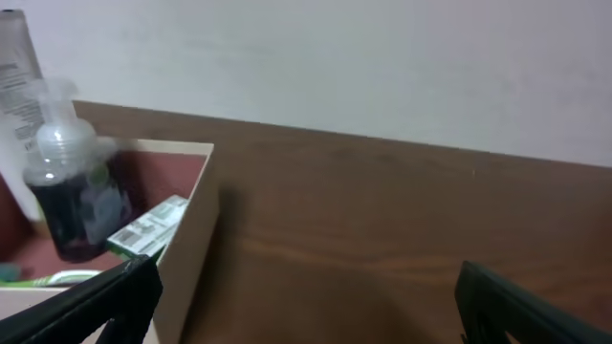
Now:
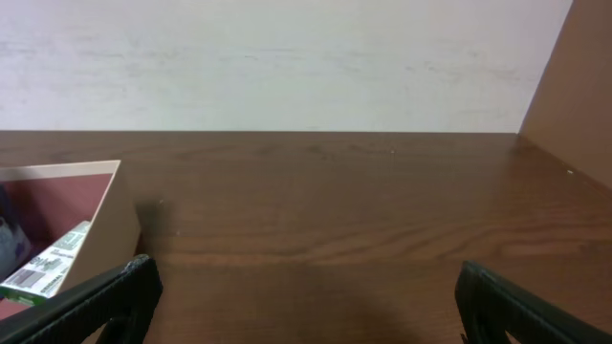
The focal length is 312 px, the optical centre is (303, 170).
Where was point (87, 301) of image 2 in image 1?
on the gripper
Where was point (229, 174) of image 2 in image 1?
[303, 171]
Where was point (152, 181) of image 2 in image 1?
[233, 167]
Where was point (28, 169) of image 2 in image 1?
[138, 142]
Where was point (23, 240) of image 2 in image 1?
[127, 203]
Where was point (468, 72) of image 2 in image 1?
[581, 94]
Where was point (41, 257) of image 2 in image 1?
[140, 221]
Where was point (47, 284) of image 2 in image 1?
[143, 246]
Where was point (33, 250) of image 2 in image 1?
[133, 214]
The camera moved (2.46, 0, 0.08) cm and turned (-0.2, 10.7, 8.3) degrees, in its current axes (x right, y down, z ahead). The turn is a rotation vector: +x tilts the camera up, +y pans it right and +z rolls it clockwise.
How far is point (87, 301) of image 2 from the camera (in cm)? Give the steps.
Match in image 1: it moves with the camera, so can't triangulate
Depth ≈ 7.0 cm
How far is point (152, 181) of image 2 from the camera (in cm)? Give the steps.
Match in image 1: (233, 167)
Lens distortion: small
Without the rotation = (233, 167) rotated by (0.2, -10.7, -8.3) degrees = (169, 181)
Parallax in x = 169 - 152 = 17 px
Pixels from centre = 169 - 303 = -134 px
Depth = (focal length * move right - pixels from centre * move ahead) / parallax = (312 * 2.46 - (-134) * 0.08) / 17 = (767.52 - (-10.72)) / 17 = 778.24 / 17 = 45.8 cm
